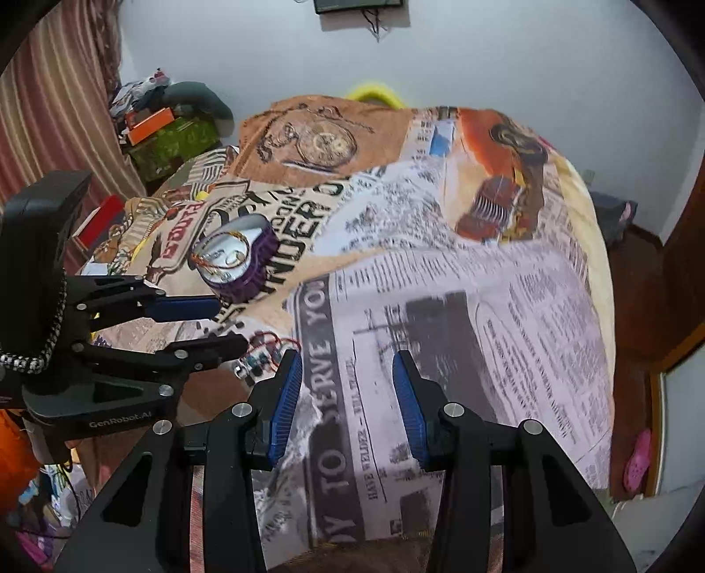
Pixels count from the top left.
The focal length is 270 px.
From where this photo was taken, how far away is the green bag seen at (x=172, y=137)? -> 113.4cm.
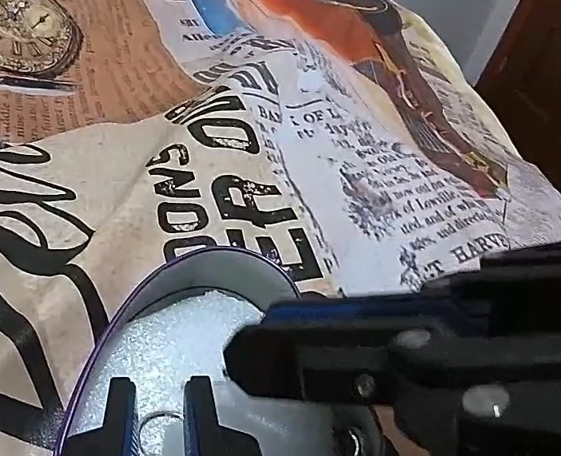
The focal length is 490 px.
From where this photo was taken, how far away is the surface at (x=532, y=172)? -> 42.1cm.
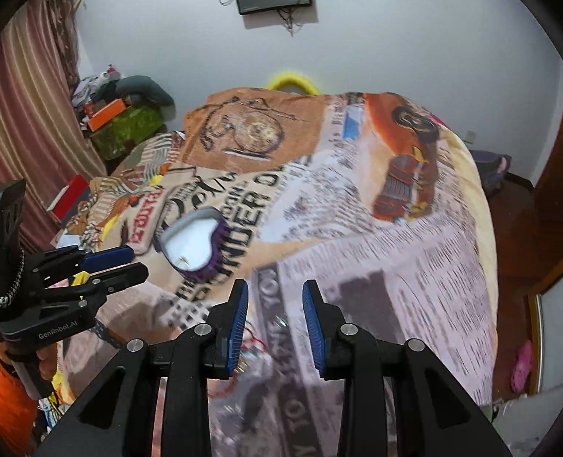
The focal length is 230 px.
From where this photo was taken, how far away is the heart-shaped box seen at (x=193, y=242)? -> 28.9cm.
